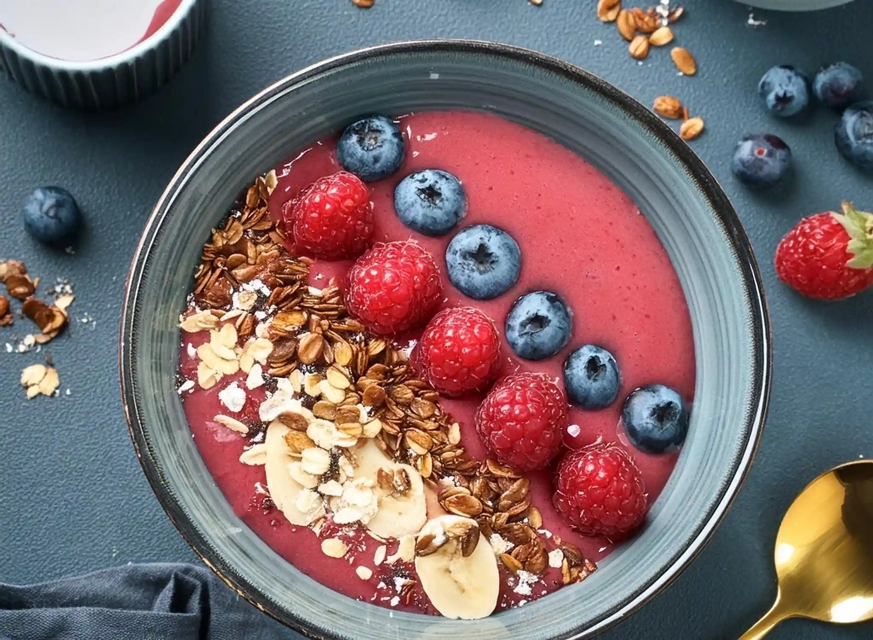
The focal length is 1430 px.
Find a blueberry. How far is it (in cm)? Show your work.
Pixel: (483, 262)
Opposite edges: (445, 251), (518, 272)
Size in pixels = sqrt((518 - 445)^2 + (272 - 251)^2) = 76 px
True size ≈ 1.9 cm
Depth = focal length * true size / size in pixels = 1430 * 1.9 / 76 = 35.8 cm
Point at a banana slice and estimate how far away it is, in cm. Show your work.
Pixel: (458, 571)
Opposite edges: (434, 519), (478, 617)
Size in pixels = sqrt((478 - 434)^2 + (617 - 519)^2) = 107 px
True size ≈ 2.8 cm
Depth = focal length * true size / size in pixels = 1430 * 2.8 / 107 = 37.4 cm
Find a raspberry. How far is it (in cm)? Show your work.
Pixel: (394, 287)
Opposite edges: (349, 312), (435, 263)
Size in pixels = sqrt((435 - 349)^2 + (312 - 263)^2) = 99 px
True size ≈ 2.4 cm
Depth = focal length * true size / size in pixels = 1430 * 2.4 / 99 = 34.7 cm
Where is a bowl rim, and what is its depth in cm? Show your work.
Pixel: (577, 78)
Opposite edges: (123, 335), (760, 278)
Size in pixels = sqrt((760 - 123)^2 + (335 - 278)^2) = 640 px
True size ≈ 15.7 cm
Depth = focal length * true size / size in pixels = 1430 * 15.7 / 640 = 35.1 cm
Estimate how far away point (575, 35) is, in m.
0.394
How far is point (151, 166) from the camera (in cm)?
38.6
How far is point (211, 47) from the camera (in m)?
0.389
